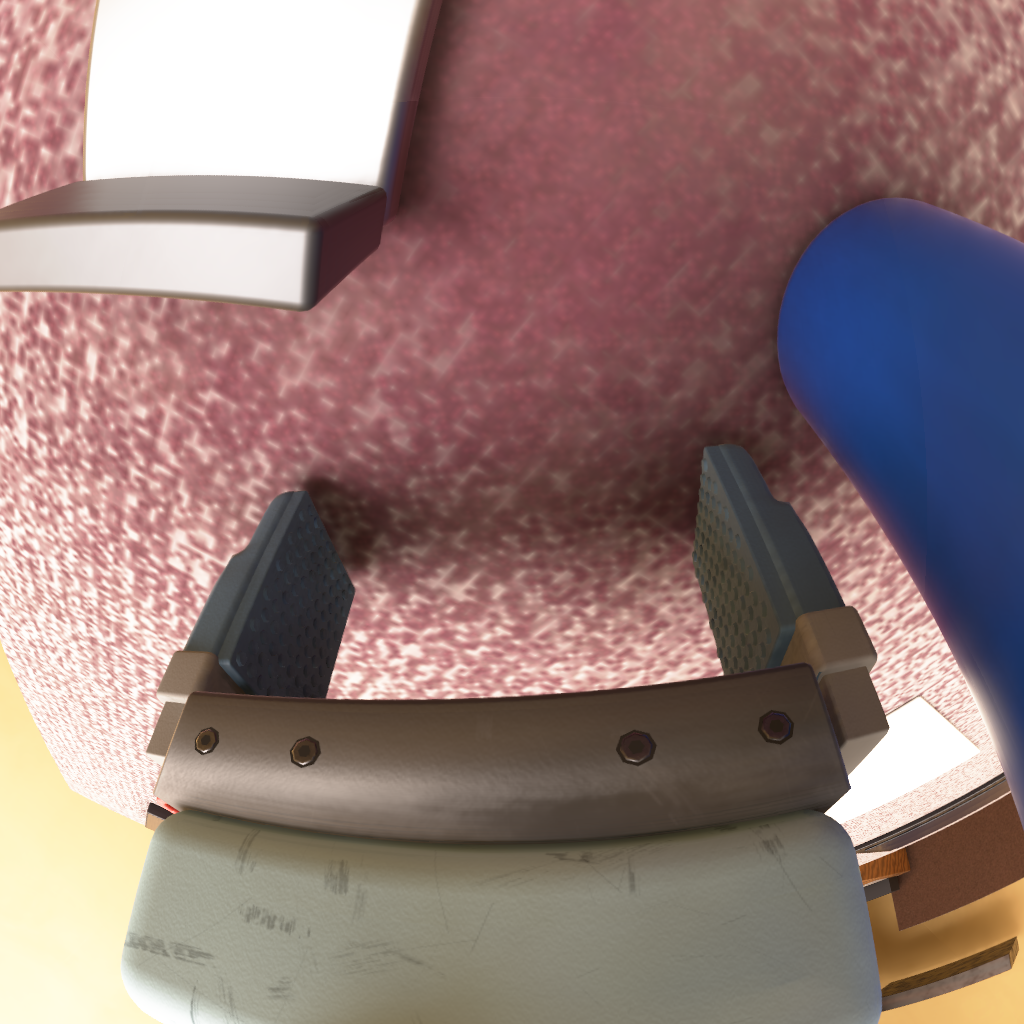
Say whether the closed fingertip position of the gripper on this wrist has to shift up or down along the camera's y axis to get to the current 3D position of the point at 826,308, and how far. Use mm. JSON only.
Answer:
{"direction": "up", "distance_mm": 40}

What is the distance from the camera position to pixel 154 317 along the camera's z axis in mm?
100

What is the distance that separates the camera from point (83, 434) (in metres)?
0.121

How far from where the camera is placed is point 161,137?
64 mm

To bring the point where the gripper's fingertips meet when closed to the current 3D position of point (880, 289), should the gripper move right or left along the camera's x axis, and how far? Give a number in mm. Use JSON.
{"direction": "right", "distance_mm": 59}

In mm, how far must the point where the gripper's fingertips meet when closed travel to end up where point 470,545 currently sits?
19

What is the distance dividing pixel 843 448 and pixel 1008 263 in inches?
1.74

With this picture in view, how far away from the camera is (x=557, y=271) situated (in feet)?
0.317

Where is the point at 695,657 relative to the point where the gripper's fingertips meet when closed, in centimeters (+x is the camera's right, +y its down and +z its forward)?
(6.9, 5.0, 5.0)

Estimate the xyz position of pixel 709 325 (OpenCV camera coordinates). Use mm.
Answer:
(42, -40, 102)

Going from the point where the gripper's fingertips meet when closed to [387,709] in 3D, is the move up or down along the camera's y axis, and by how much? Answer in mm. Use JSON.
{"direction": "down", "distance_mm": 23}

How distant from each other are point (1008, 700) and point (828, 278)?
75 millimetres

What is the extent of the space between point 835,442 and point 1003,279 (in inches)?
1.74

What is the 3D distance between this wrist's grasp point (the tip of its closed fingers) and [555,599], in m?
0.040

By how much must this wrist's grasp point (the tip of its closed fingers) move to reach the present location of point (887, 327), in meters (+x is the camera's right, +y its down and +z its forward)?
(0.058, -0.032, -0.069)

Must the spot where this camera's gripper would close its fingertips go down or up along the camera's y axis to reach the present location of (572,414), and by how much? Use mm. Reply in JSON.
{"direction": "up", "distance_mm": 26}

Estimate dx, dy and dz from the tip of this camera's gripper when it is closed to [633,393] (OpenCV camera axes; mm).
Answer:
(28, -30, -17)

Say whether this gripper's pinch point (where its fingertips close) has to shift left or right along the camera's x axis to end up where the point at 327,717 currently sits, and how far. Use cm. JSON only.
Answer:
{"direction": "left", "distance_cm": 2.5}

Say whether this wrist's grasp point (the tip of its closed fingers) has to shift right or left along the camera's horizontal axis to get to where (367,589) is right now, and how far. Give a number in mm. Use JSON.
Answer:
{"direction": "left", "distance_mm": 44}

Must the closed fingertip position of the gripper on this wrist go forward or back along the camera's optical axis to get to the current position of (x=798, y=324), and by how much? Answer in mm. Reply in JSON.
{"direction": "back", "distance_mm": 44}
